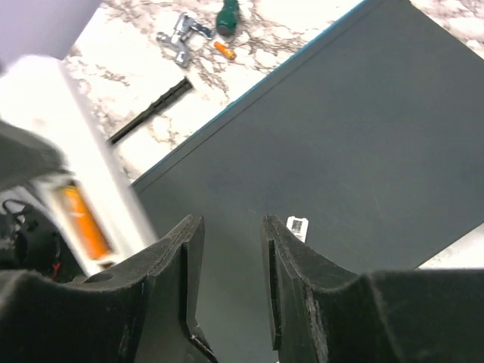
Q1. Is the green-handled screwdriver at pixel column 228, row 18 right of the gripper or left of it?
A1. left

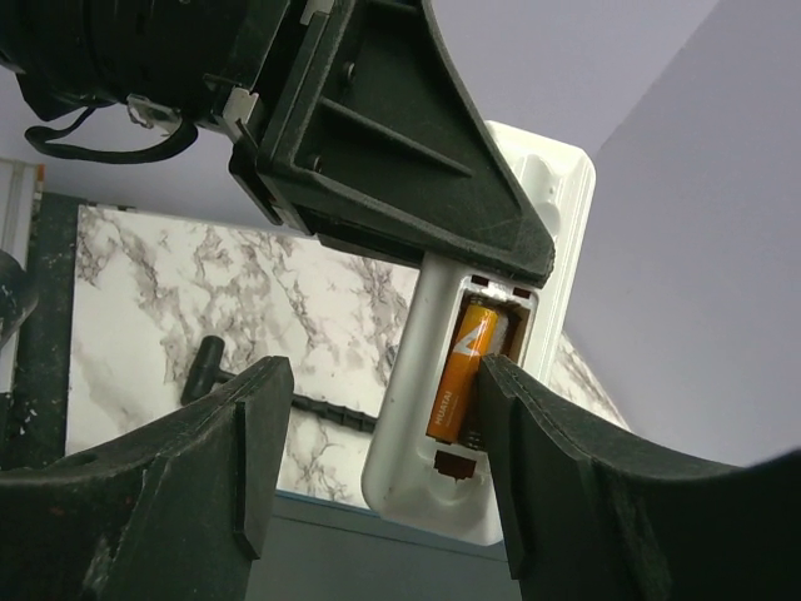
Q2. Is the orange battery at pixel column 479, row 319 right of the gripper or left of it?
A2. right

